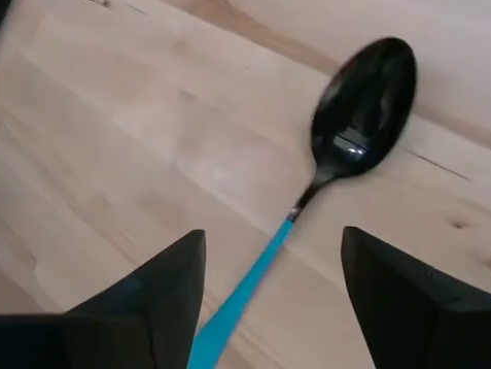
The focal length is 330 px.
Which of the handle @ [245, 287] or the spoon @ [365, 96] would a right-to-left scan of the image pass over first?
The spoon
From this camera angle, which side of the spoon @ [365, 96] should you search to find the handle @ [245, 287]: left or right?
Left
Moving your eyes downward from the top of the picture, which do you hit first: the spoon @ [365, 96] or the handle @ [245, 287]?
The spoon
